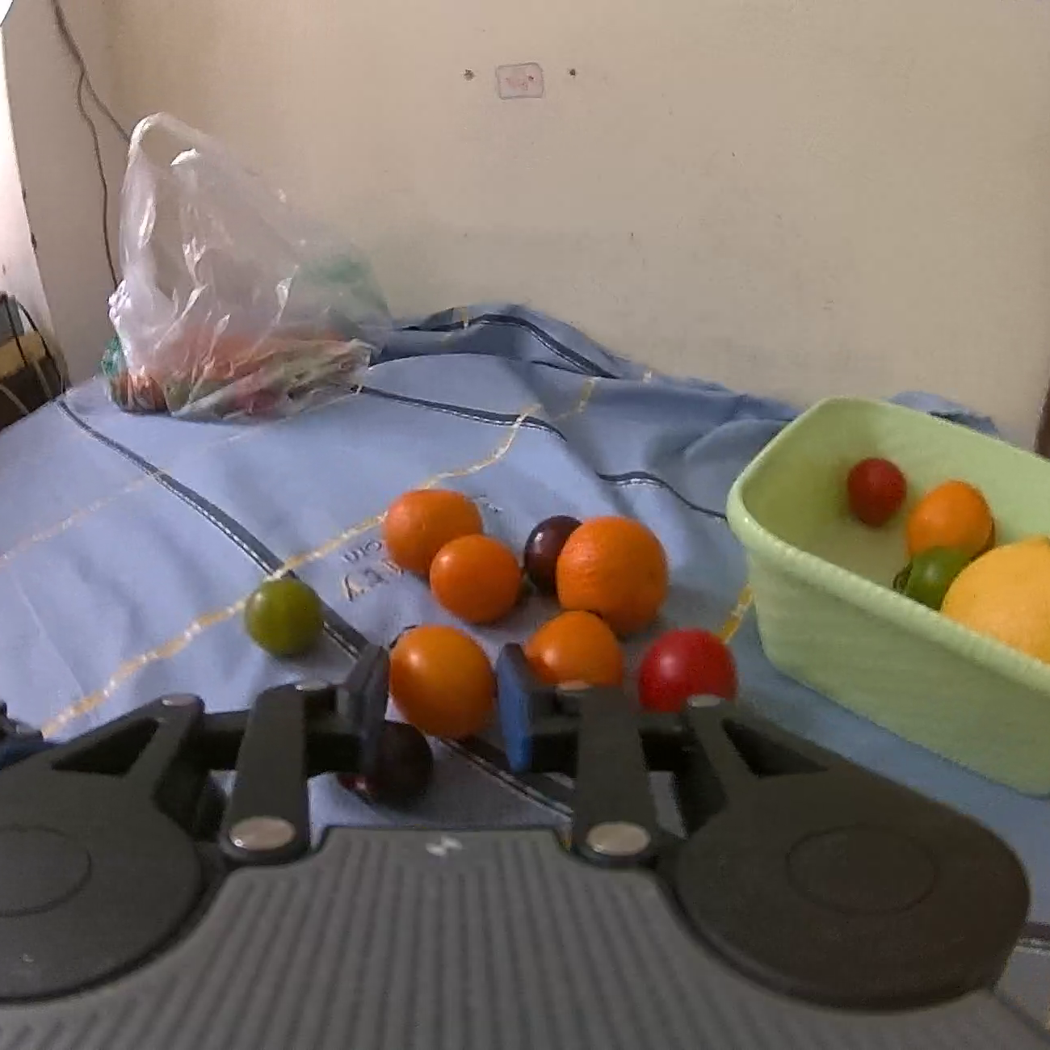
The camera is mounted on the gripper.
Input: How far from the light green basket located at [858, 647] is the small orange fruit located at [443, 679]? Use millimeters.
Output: Roughly 115mm.
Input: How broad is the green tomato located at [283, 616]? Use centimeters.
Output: It's about 2.8cm across.
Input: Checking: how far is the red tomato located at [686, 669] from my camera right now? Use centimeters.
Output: The red tomato located at [686, 669] sits about 14.7cm away.
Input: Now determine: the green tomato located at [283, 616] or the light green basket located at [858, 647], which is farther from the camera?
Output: It would be the green tomato.
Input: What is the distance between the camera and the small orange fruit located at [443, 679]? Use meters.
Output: Roughly 0.151m from the viewpoint.
